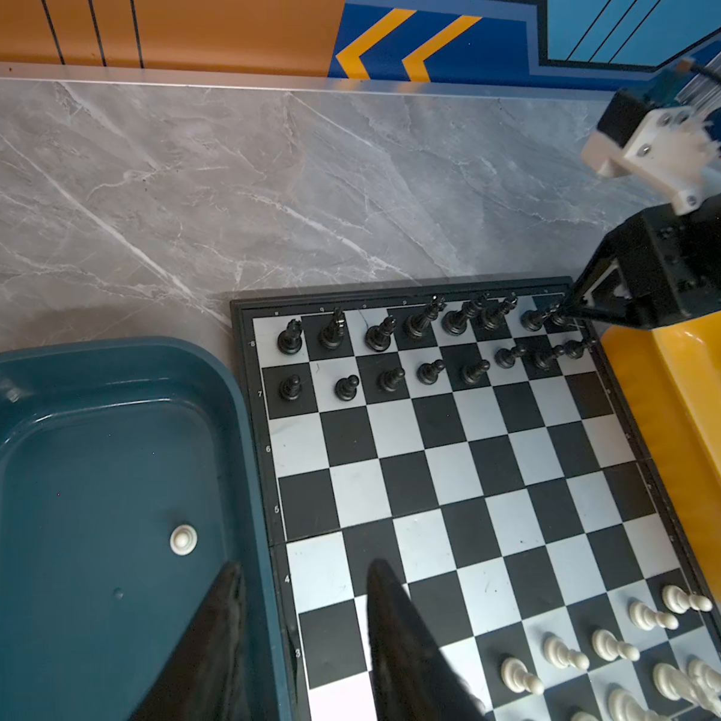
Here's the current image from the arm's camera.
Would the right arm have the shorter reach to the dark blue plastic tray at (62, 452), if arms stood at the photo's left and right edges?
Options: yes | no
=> no
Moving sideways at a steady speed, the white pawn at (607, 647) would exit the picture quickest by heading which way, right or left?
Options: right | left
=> right
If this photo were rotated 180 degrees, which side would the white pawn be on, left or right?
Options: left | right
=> left
